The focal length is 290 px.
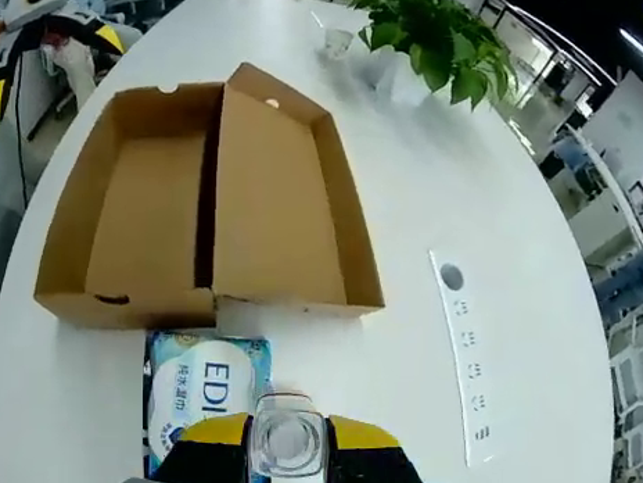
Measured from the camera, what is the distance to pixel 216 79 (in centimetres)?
48.1

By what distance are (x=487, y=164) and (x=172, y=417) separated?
0.727m

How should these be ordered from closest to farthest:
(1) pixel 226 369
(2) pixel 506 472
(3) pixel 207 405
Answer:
(3) pixel 207 405
(1) pixel 226 369
(2) pixel 506 472

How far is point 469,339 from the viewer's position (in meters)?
0.331

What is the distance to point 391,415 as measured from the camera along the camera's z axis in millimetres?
256

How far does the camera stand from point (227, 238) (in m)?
0.214

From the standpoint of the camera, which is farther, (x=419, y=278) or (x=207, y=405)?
(x=419, y=278)

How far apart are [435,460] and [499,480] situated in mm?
138

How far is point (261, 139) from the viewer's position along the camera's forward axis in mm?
314

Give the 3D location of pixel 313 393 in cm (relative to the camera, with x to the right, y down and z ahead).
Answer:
(-0.5, 14.2, 24.9)

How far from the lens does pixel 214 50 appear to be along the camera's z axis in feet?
1.835

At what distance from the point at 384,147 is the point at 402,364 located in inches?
13.82

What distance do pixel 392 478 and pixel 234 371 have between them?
0.156m

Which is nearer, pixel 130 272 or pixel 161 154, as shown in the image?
pixel 130 272

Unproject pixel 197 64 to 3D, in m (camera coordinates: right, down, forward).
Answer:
(-0.249, -0.392, 0.507)

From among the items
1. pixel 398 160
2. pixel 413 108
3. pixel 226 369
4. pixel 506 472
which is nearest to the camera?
pixel 226 369

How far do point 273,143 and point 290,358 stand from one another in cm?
24.0

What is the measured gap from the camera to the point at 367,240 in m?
0.305

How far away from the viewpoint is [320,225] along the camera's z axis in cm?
32.8

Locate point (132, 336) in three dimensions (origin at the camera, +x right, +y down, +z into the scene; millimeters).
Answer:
(-179, 87, 225)

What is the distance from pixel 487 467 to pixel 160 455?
0.373 metres

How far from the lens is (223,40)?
1.984ft

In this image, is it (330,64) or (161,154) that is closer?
(161,154)
